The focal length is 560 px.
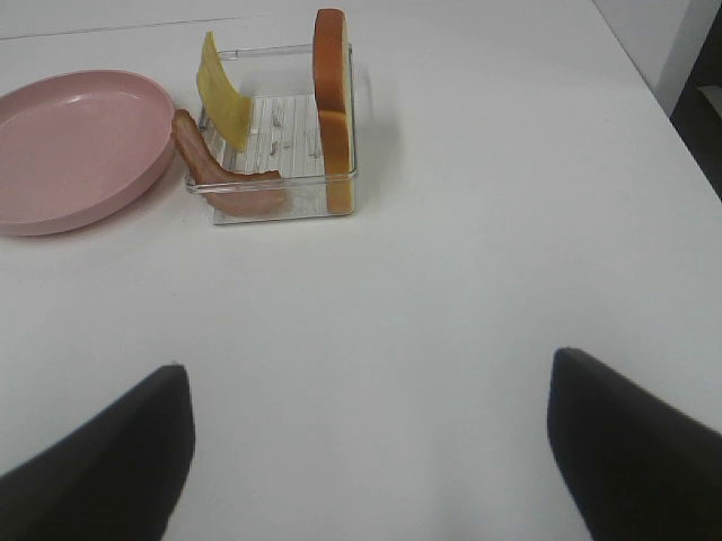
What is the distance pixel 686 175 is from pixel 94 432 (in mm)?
492

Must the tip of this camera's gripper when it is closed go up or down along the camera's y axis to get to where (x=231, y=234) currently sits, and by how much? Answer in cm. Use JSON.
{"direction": "up", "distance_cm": 4.3}

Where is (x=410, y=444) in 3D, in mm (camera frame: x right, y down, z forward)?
(29, 116, 335)

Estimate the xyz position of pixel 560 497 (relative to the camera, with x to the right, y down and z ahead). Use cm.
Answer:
(10.9, 13.5, 31.0)

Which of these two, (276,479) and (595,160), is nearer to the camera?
(276,479)

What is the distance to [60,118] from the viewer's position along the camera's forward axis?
1.825ft

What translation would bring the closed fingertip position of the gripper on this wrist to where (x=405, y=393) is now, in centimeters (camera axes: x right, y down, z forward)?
(2.8, 6.0, 23.5)

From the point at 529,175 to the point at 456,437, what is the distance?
24.0cm

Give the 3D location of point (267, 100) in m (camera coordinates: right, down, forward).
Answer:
(-0.093, -0.149, 0.565)

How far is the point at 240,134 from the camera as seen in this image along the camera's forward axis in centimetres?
52.6

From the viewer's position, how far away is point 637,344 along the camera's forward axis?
36.9 cm

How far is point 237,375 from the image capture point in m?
0.372

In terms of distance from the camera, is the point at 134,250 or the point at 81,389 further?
the point at 134,250

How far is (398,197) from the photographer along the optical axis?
469mm

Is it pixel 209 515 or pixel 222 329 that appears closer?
pixel 209 515

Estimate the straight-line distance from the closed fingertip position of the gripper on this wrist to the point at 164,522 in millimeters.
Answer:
44

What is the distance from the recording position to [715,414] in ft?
1.100

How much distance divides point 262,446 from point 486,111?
1.191 feet

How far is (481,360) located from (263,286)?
0.165 m

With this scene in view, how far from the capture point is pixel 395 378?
0.363m

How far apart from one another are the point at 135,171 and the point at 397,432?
32.5 centimetres

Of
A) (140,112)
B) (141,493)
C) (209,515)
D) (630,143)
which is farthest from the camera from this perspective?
(140,112)

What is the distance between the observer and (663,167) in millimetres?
471

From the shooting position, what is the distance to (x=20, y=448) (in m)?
0.350

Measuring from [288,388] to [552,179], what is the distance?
27.5 cm

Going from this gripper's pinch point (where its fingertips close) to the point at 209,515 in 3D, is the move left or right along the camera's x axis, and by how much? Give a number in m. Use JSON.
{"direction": "left", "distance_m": 0.085}

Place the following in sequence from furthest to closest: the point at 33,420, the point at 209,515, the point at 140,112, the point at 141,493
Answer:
1. the point at 140,112
2. the point at 33,420
3. the point at 209,515
4. the point at 141,493
